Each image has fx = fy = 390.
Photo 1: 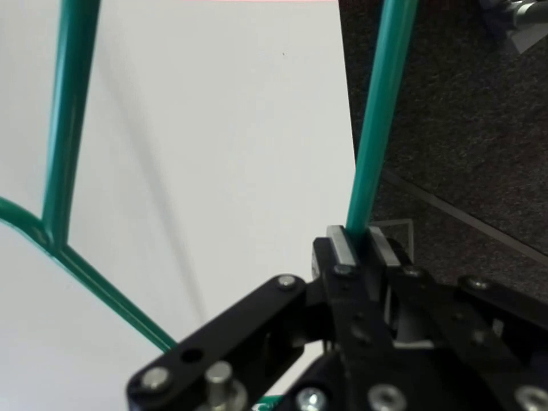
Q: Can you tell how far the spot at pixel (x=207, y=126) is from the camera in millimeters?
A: Approximately 324 mm.
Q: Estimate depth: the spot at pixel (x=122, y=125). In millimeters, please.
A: Approximately 326 mm.
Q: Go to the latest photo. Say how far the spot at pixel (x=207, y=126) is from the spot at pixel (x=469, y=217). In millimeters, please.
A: Approximately 1052 mm.
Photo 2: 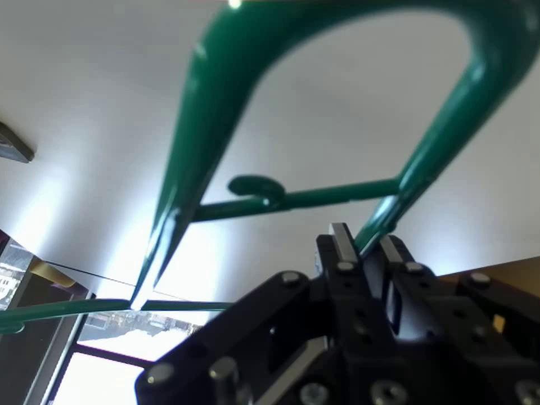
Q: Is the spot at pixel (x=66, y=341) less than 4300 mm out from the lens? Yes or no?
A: Yes.
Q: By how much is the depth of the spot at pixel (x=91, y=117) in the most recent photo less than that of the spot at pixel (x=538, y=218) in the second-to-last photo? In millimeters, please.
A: 823 mm.
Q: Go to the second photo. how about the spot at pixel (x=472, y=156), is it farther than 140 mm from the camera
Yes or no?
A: Yes.
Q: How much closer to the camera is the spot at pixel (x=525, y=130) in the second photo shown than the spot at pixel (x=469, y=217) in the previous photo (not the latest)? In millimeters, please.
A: 940 mm.
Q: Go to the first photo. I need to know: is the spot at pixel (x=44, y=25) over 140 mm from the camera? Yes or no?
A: Yes.
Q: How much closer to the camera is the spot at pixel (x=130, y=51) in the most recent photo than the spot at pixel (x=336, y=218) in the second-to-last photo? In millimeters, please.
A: 112 mm.
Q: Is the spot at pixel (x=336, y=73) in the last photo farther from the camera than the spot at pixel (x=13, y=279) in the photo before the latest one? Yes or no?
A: No.
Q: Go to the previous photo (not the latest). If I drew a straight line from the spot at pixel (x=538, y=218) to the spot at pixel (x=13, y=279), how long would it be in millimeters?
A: Approximately 1290 mm.
